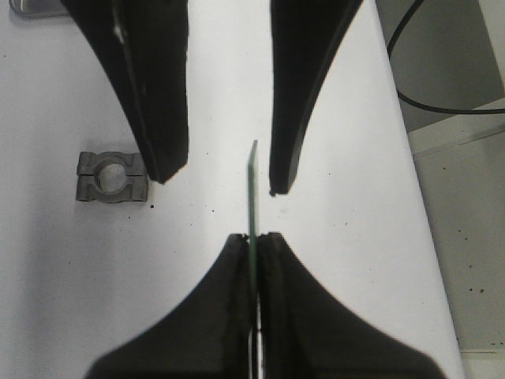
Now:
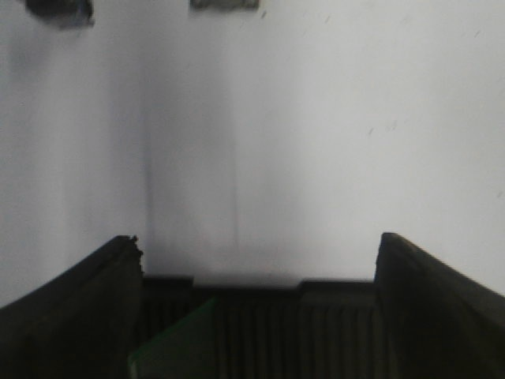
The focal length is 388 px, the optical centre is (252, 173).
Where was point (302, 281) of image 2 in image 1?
out of view
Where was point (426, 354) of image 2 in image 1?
on the gripper
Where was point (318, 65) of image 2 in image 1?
[202, 260]
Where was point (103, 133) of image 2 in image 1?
out of view
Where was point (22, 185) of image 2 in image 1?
out of view
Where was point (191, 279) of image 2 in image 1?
out of view
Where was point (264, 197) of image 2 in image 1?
out of view
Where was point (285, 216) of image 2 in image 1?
out of view
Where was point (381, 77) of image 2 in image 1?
hidden
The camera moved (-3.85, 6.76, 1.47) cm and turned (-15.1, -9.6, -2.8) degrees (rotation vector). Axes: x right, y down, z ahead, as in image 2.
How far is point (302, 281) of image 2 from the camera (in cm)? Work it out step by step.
Same point in image 1: out of view, so can't triangulate
Depth by eye ≈ 29.4 cm
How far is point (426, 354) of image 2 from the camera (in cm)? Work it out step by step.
Same point in image 1: it moves with the camera, so can't triangulate
Depth by eye ≈ 8.6 cm
